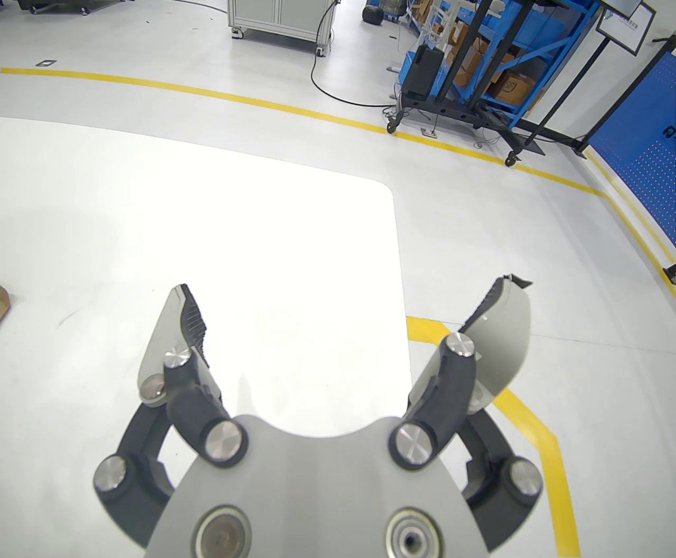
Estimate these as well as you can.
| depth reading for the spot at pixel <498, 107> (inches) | 83.8 |
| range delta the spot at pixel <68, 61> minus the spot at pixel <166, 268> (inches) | 54.5 |
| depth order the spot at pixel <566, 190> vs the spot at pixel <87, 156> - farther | spot at pixel <566, 190> |
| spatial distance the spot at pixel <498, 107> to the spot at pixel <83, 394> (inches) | 118.6 |
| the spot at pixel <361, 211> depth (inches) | 14.8 |
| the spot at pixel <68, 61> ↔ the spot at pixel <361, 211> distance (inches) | 109.0 |
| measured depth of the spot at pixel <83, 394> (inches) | 8.0 |
